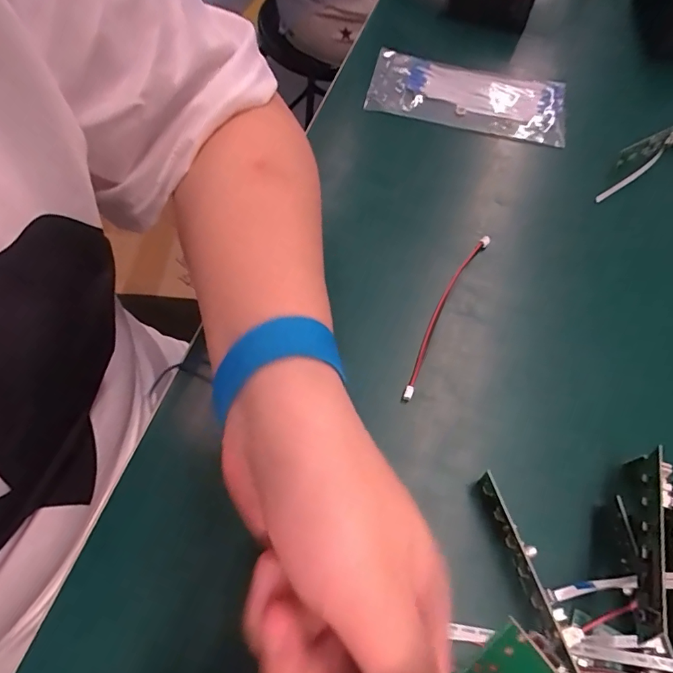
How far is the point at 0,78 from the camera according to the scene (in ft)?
0.512

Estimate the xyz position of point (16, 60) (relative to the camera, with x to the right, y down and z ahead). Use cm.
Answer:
(-11.0, -9.5, 15.7)

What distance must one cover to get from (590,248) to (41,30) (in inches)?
12.93

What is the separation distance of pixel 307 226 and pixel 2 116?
127 mm

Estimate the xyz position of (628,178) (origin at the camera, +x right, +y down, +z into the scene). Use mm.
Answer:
(206, -112, 322)

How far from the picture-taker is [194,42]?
0.211 m

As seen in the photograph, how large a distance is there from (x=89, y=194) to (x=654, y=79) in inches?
19.26

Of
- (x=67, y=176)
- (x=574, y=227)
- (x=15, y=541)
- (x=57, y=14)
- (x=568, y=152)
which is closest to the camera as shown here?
(x=57, y=14)

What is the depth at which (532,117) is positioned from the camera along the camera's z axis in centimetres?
36.4

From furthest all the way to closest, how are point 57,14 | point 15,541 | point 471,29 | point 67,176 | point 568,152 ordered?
1. point 471,29
2. point 568,152
3. point 15,541
4. point 67,176
5. point 57,14

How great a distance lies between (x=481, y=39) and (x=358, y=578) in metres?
0.507

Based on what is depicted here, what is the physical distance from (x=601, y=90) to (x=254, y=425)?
445mm

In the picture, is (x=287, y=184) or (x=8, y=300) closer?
(x=8, y=300)

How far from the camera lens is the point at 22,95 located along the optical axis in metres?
0.163

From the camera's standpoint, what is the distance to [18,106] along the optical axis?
0.538 feet

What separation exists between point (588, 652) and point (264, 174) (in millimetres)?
257

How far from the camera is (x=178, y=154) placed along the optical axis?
9.29 inches

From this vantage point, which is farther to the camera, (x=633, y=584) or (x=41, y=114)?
(x=633, y=584)

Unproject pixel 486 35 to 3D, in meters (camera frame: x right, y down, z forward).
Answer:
(0.145, -0.292, 0.442)

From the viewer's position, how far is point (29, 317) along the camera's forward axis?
7.03 inches

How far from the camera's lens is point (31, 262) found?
0.177 metres

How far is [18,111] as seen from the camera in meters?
0.164
